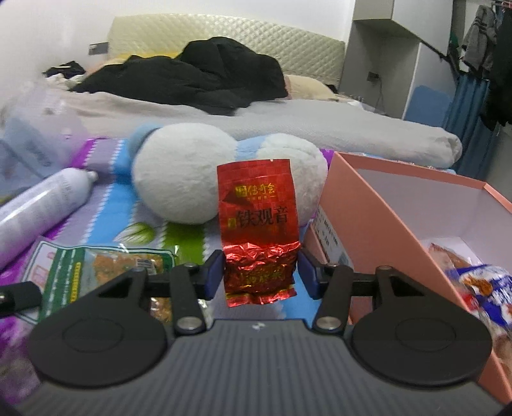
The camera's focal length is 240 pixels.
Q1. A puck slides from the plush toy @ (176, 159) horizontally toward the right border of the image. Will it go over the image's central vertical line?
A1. yes

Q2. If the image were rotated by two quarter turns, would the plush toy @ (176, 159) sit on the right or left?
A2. right

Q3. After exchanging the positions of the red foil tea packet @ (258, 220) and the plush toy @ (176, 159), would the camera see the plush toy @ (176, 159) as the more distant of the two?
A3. no

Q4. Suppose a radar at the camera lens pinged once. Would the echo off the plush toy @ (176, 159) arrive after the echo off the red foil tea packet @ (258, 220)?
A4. yes

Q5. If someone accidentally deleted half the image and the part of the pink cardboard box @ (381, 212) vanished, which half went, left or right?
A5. right

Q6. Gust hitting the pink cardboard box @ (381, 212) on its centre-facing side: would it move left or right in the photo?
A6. right

